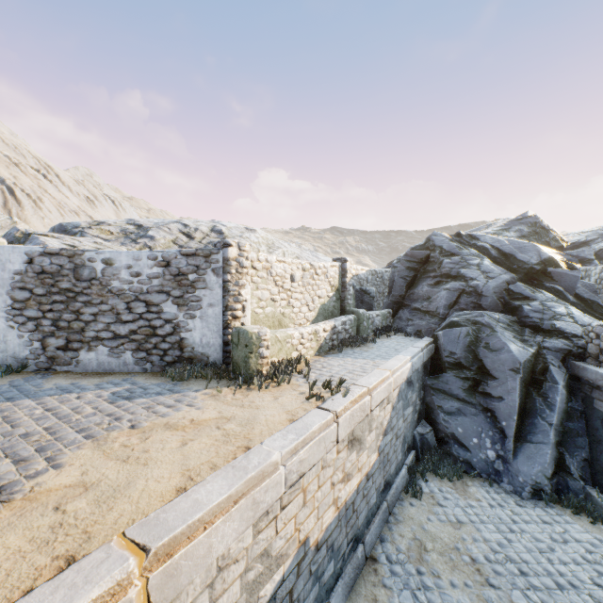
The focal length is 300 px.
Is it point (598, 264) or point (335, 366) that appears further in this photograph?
point (598, 264)

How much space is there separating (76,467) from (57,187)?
5969 cm

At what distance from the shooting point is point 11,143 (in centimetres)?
5409

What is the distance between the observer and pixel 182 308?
7246 millimetres

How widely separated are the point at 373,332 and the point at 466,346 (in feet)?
12.4

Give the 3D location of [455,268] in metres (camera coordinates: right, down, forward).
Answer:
(6.18, -1.30, 12.09)

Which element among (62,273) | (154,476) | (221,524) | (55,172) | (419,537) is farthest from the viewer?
(55,172)

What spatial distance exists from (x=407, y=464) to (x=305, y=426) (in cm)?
592

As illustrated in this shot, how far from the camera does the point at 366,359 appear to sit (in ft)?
28.9

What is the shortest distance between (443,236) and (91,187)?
77633 mm

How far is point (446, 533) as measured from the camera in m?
6.69

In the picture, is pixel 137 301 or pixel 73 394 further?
pixel 137 301

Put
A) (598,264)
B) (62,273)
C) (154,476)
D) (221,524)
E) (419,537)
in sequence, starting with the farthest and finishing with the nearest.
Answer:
(598,264) → (62,273) → (419,537) → (154,476) → (221,524)

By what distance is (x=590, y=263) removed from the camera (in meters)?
15.4

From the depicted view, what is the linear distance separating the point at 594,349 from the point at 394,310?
24.6ft

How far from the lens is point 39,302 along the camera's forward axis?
719cm

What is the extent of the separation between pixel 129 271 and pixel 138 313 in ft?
3.31

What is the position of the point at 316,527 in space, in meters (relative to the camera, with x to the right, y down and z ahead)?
(0.22, 3.41, 4.55)

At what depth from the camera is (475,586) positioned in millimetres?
5535

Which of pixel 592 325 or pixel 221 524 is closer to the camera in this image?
pixel 221 524

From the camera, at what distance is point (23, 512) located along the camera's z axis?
9.53 ft

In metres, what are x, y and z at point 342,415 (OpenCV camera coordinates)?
(0.69, 1.93, 5.09)

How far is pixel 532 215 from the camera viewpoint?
59.2ft
